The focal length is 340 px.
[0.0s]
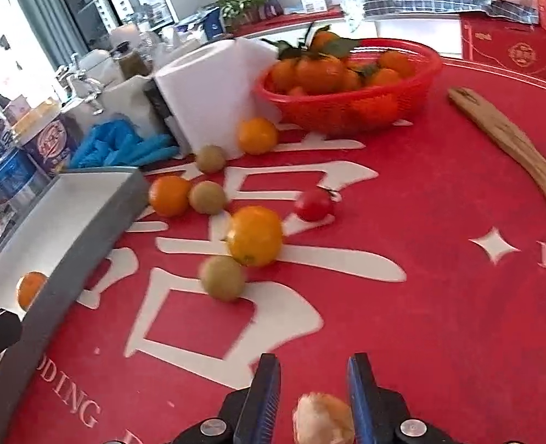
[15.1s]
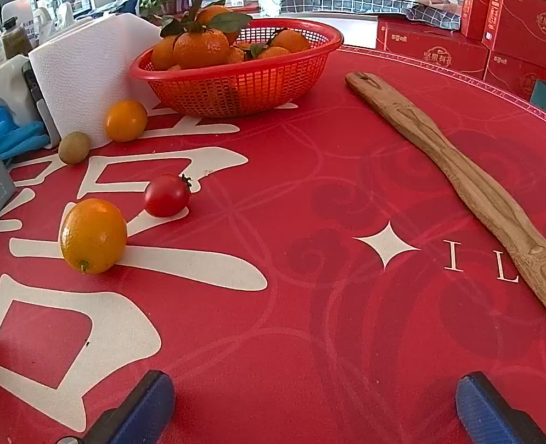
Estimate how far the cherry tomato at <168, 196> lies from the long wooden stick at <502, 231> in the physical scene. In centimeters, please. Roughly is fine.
roughly 16 cm
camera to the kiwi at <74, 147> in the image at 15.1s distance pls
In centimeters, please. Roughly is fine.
Roughly 22 cm from the viewpoint.
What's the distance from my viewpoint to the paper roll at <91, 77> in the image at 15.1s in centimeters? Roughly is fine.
Looks like 21 cm.
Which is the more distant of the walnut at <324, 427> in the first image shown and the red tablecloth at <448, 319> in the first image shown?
The red tablecloth is the more distant one.
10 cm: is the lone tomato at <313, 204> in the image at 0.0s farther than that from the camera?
Yep
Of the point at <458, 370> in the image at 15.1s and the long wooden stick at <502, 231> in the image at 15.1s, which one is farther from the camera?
That would be the long wooden stick at <502, 231> in the image at 15.1s.
